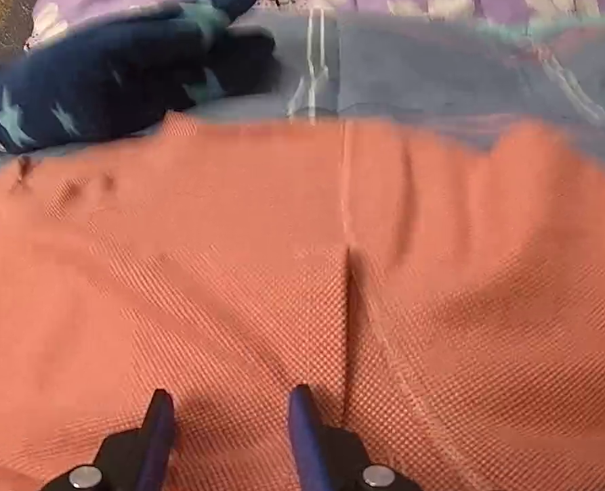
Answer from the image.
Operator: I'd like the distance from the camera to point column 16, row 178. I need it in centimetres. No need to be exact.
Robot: Roughly 22 cm
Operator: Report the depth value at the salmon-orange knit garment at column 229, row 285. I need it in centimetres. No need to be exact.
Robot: Roughly 14 cm
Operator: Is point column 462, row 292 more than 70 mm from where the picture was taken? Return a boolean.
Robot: True
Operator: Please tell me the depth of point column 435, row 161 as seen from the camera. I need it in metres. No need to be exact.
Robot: Roughly 0.17 m
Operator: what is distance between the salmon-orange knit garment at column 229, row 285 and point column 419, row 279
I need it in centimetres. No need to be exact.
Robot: Roughly 7 cm
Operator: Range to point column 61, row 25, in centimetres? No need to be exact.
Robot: Roughly 73 cm
